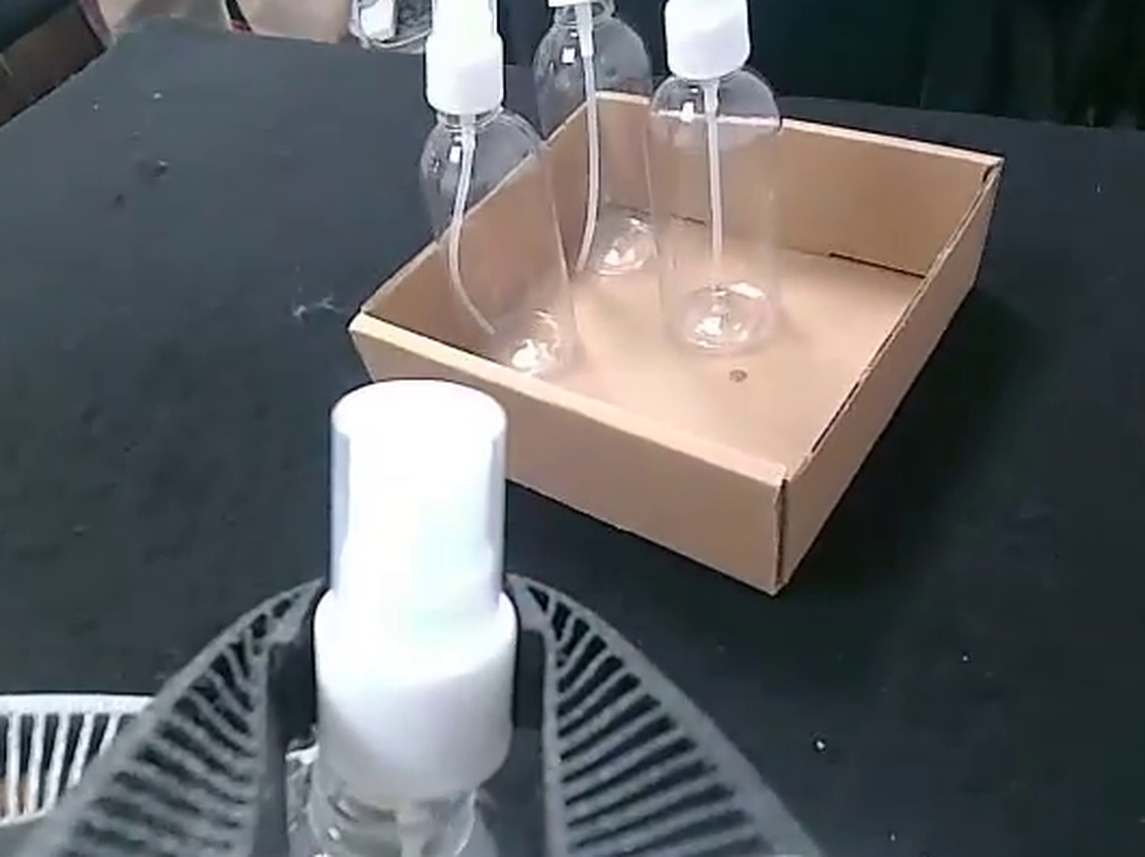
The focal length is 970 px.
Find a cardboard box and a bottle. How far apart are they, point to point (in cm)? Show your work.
Cardboard box: at (722, 458), depth ≈ 24.0 cm
Bottle: at (711, 121), depth ≈ 27.7 cm
Gap in the image plane ≈ 9.6 cm
Depth gap = 27.7 − 24.0 = 3.7 cm
Distance = √(gap in the image plane² + depth gap²) = √(9.6² + 3.7²) = 10.3 cm
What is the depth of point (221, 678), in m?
0.11
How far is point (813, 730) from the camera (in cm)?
24.1
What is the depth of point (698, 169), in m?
0.29
